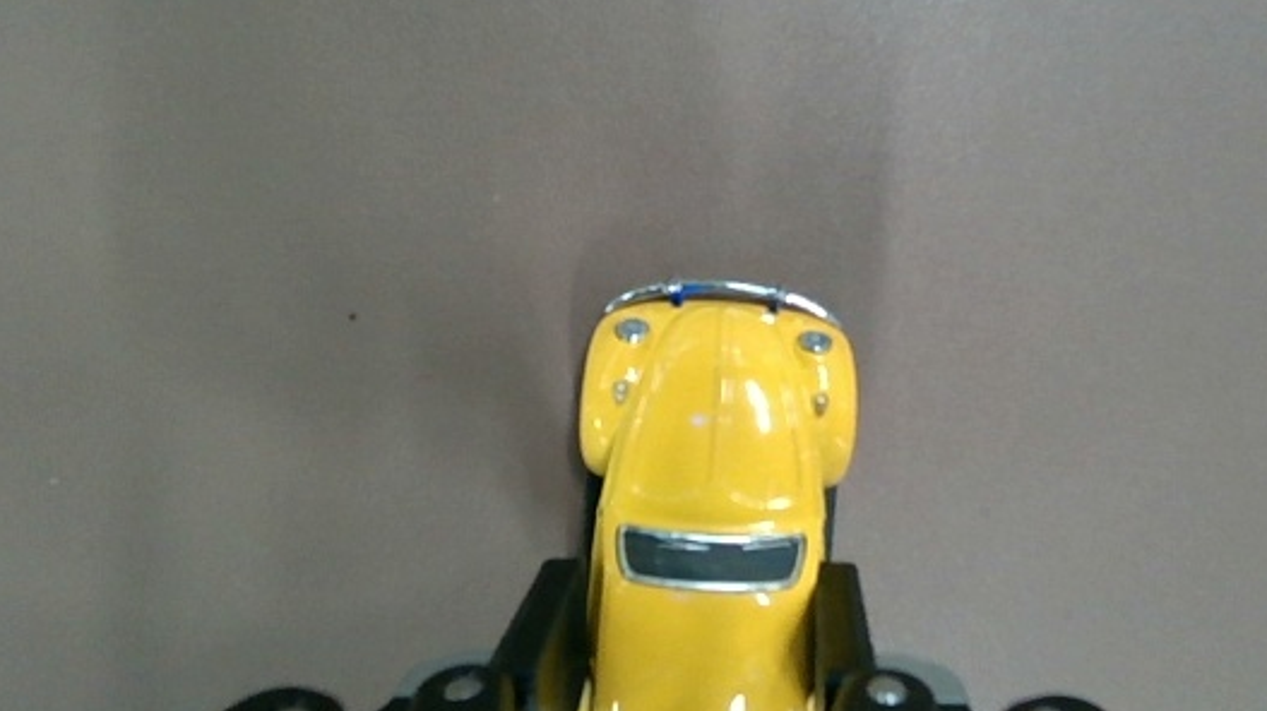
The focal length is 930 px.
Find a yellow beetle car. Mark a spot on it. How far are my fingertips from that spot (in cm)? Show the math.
Where the fingertips would meet: pixel (704, 616), depth ≈ 16.4 cm
Yellow beetle car: pixel (720, 383), depth ≈ 14.5 cm
Forward = object depth - fingertip depth = 14.5 - 16.4 = -1.9 cm
Right of the fingertips ≈ 0.4 cm
Down from the fingertips ≈ -4.3 cm
Distance = √(forward² + right² + down²) = √((-1.9)² + 0.4² + (-4.3)²) = 4.7 cm
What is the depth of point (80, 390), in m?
0.16
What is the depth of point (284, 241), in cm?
16.2
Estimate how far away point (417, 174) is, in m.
0.16
